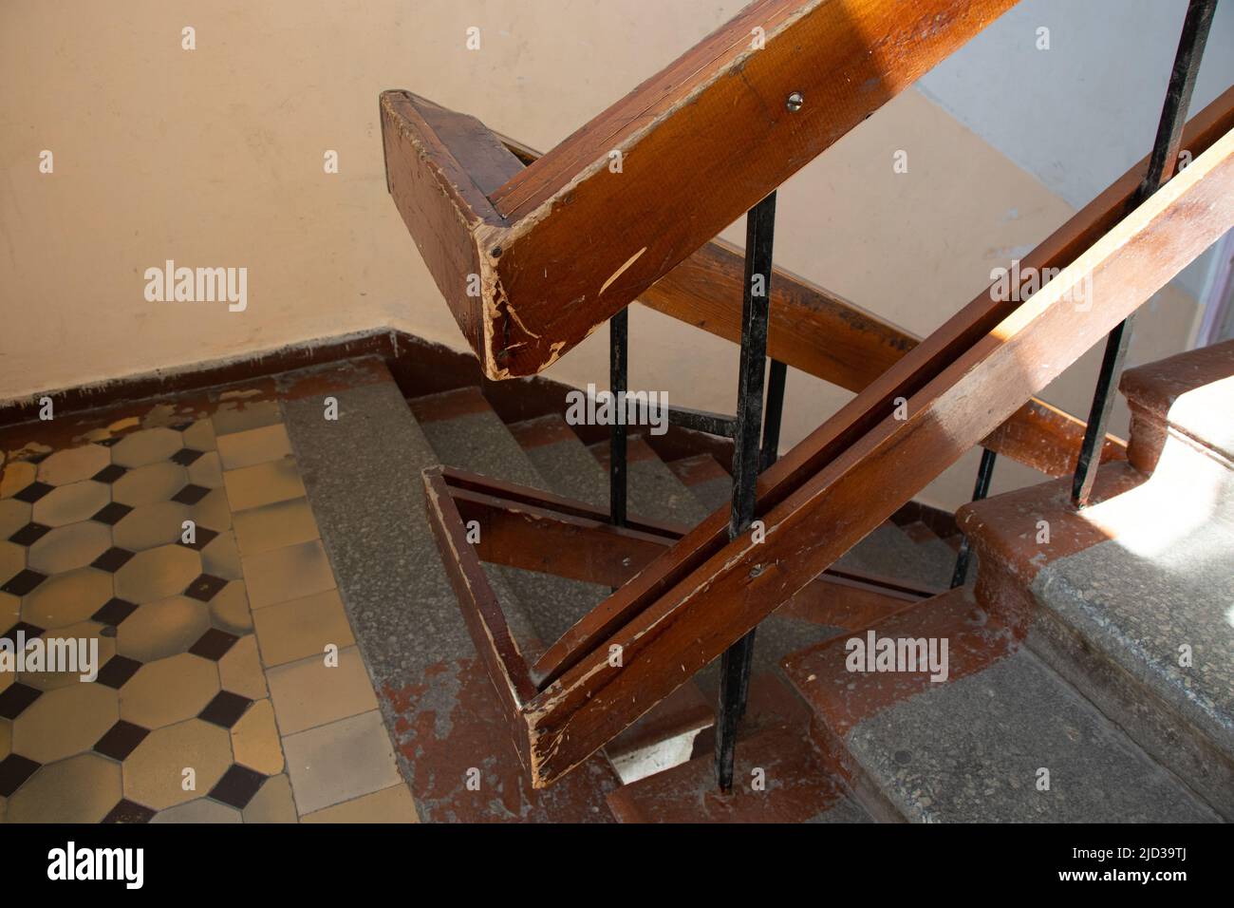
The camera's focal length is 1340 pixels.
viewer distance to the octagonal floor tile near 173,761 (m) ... 1.93
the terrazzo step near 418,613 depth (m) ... 2.13
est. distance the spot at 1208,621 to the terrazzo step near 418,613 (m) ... 1.16
